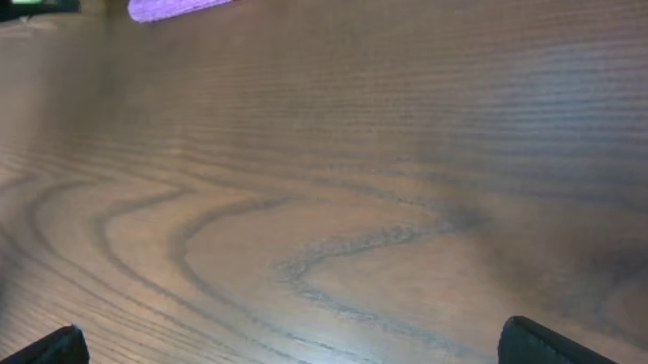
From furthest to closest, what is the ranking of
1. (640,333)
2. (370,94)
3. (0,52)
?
(0,52) → (370,94) → (640,333)

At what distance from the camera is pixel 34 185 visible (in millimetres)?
395

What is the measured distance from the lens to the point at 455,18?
9.92 inches

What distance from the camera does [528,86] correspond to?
22.2cm

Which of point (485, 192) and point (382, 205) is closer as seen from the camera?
point (485, 192)

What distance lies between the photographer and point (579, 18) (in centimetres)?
22.2

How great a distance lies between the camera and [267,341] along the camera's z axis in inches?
9.34

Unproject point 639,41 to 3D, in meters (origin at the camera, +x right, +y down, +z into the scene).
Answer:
(0.142, -0.063, 0.207)

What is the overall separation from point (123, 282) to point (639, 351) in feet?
0.985

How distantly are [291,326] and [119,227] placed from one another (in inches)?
6.89

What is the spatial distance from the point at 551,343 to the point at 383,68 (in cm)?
20.6

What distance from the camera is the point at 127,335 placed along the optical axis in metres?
0.284

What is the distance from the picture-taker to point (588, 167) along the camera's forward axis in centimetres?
19.9

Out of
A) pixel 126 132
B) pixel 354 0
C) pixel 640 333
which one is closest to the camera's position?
pixel 640 333

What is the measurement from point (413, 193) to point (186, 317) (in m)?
0.164

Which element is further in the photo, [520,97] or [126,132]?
[126,132]

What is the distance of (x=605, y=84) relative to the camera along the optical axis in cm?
20.7

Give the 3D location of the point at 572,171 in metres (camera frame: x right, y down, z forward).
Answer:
(0.111, -0.004, 0.201)

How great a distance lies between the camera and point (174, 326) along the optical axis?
0.269 m

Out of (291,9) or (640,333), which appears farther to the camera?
(291,9)

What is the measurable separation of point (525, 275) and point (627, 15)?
5.16 inches

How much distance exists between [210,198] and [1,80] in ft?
1.377

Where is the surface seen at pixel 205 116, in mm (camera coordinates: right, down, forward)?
(-90, -49, 317)
